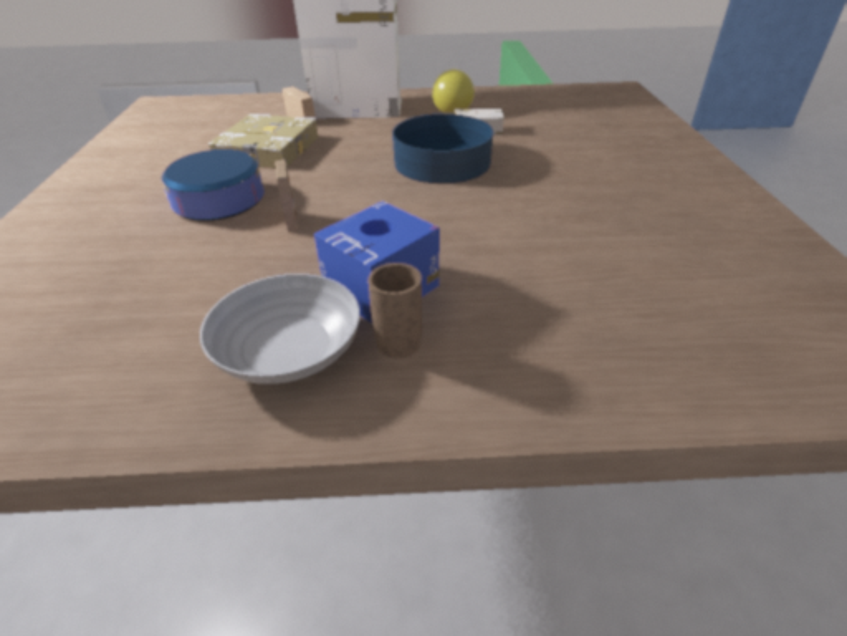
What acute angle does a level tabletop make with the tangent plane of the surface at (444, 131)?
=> 89°
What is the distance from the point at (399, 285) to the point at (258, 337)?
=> 99 millimeters
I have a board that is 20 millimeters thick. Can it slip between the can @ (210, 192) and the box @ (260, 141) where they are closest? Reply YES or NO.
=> YES
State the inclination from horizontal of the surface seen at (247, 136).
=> 0°
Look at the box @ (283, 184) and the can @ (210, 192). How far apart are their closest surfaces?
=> 32 millimeters
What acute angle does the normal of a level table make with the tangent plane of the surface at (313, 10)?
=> 0°
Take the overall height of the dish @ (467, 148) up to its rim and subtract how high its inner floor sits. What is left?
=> 31 millimeters
